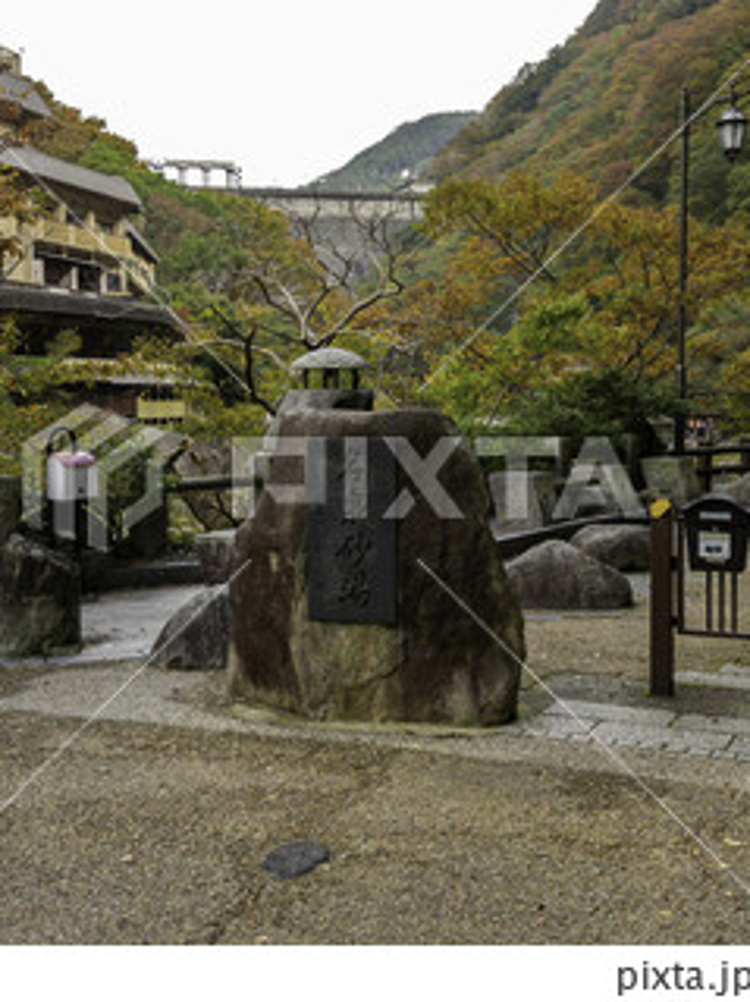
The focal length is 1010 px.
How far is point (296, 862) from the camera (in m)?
3.971
